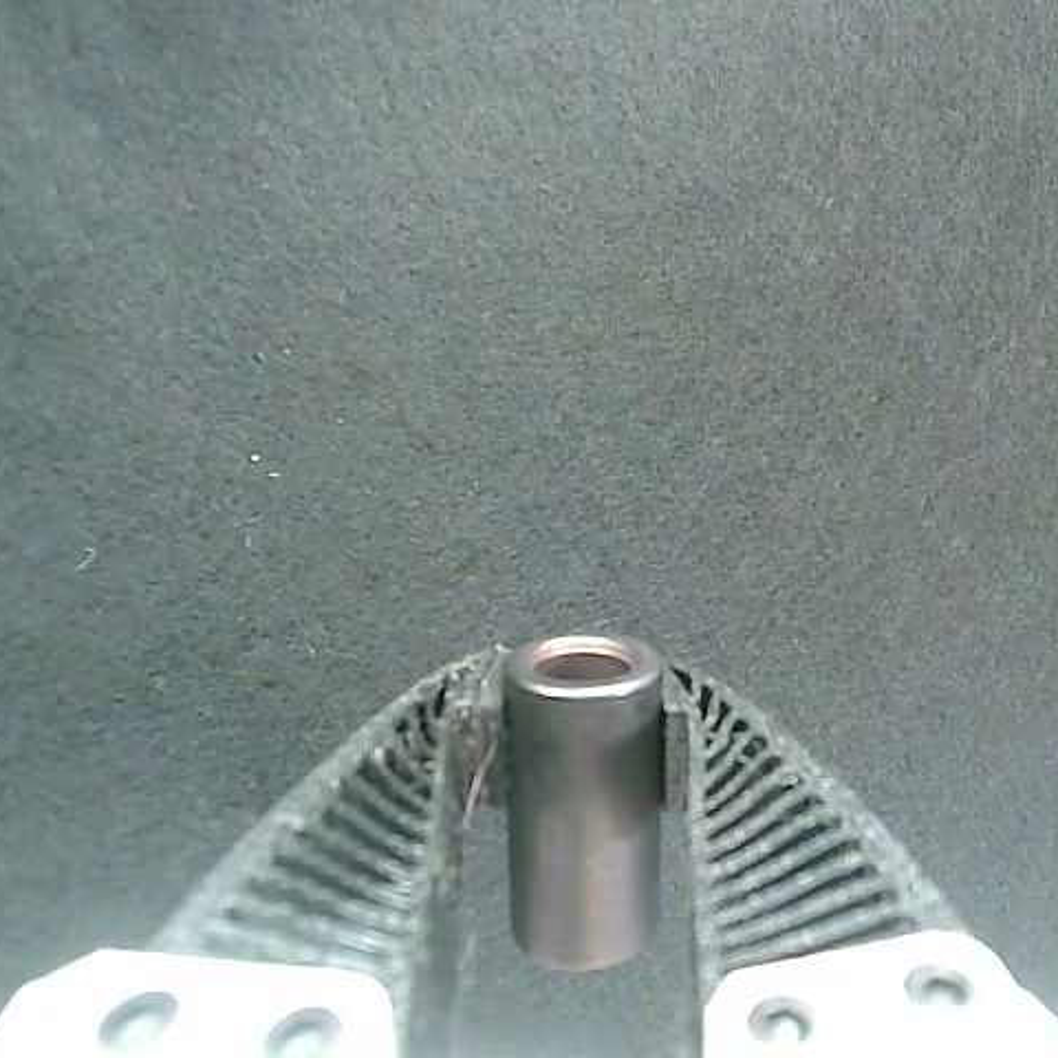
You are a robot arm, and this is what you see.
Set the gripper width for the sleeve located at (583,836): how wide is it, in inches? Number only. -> 0.8
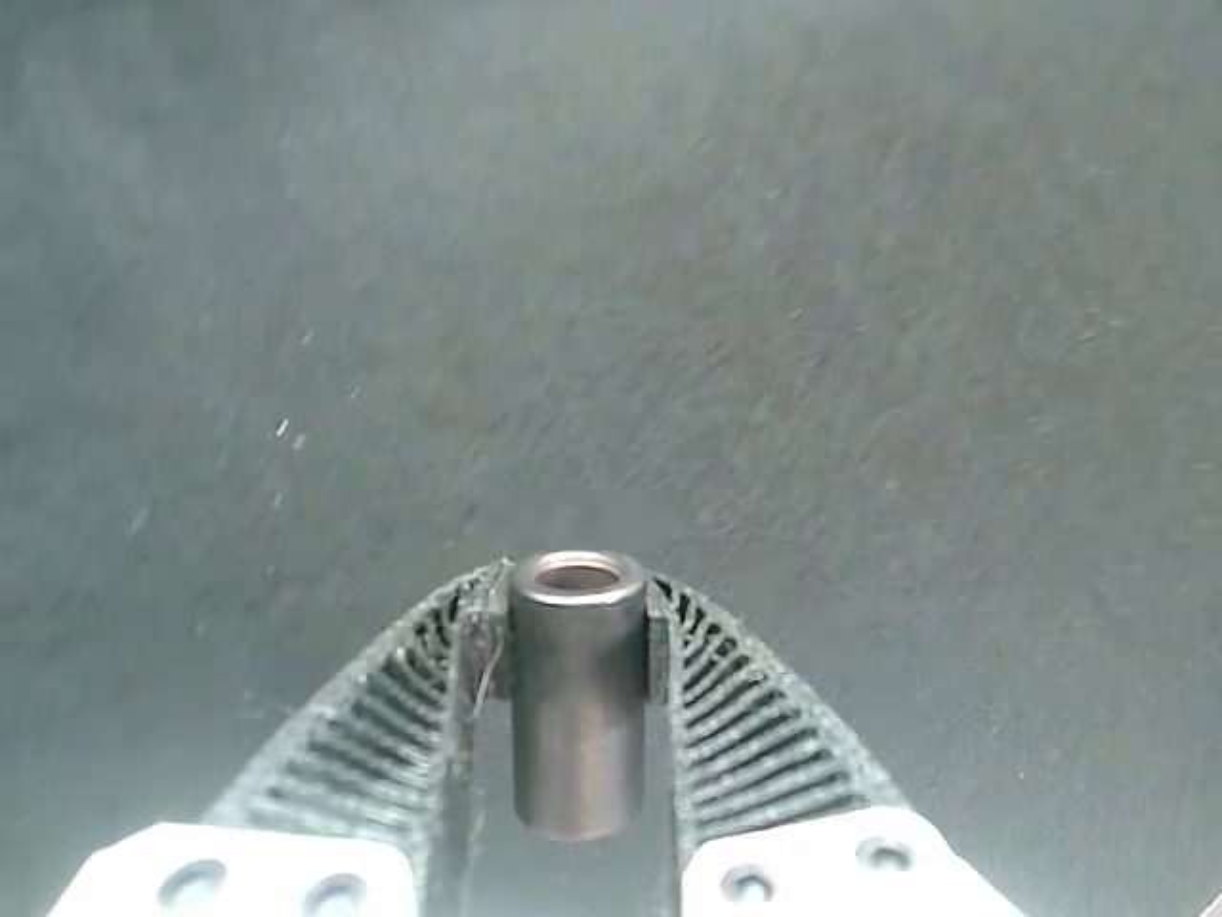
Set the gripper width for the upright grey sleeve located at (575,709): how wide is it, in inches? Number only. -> 0.8
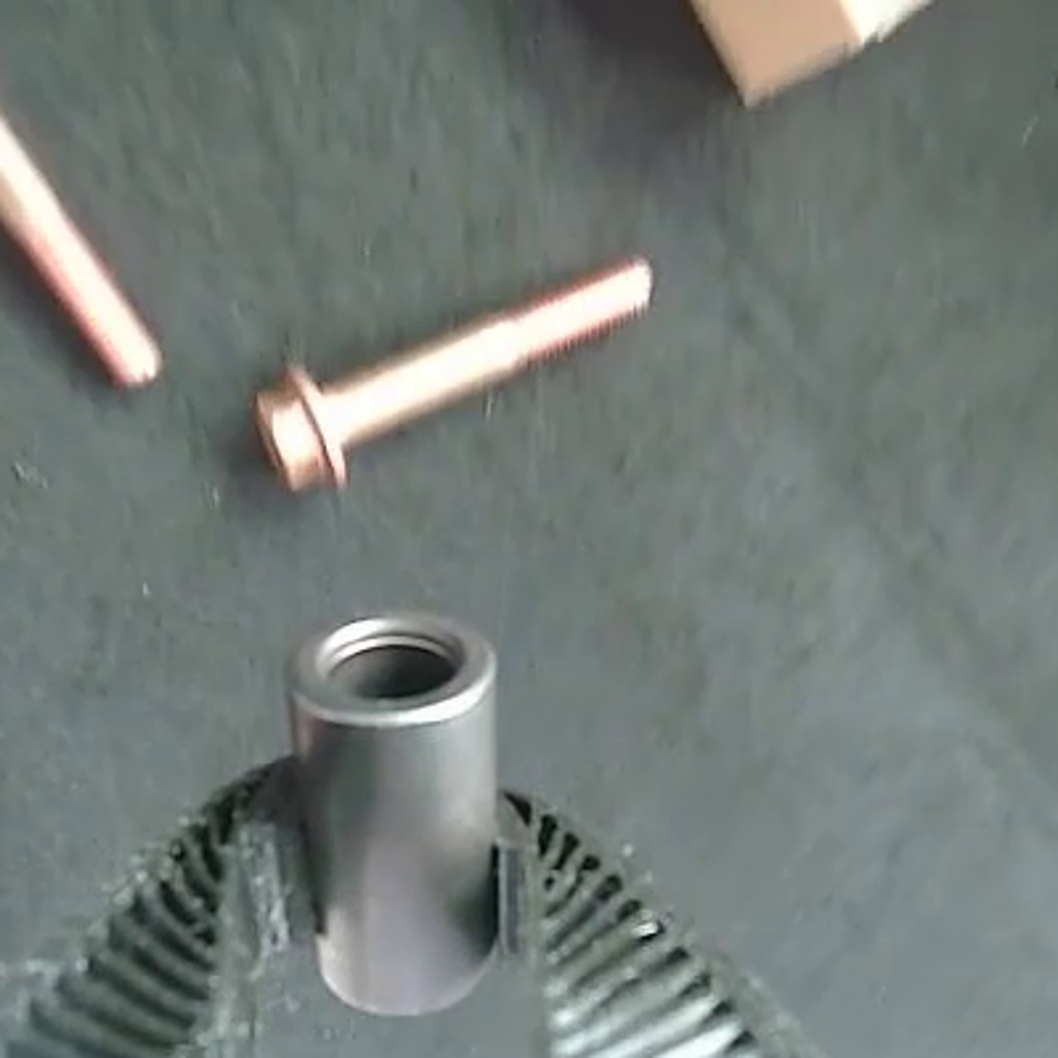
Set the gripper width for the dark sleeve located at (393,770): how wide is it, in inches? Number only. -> 0.8
